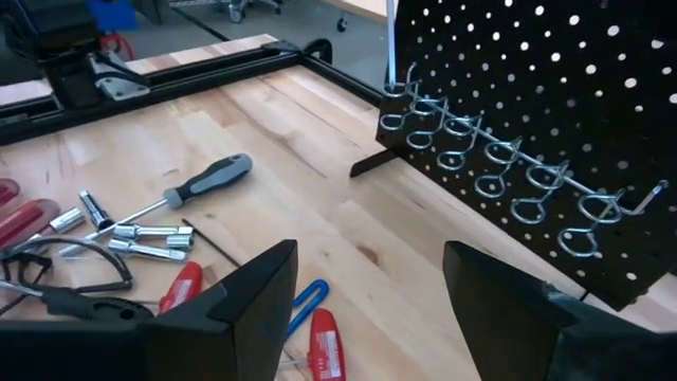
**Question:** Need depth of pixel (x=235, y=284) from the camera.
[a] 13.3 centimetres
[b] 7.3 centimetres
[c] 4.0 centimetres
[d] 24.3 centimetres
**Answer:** [b] 7.3 centimetres

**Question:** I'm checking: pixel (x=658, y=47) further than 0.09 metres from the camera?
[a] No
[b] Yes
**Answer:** [b] Yes

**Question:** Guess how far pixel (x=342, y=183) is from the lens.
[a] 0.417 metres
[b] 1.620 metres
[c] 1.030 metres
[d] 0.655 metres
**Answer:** [a] 0.417 metres

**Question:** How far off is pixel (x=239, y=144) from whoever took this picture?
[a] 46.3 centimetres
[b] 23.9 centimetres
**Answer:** [a] 46.3 centimetres

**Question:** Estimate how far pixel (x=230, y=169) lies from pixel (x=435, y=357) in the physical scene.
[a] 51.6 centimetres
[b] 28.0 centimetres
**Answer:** [b] 28.0 centimetres

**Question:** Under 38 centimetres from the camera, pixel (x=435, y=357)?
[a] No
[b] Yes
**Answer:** [b] Yes

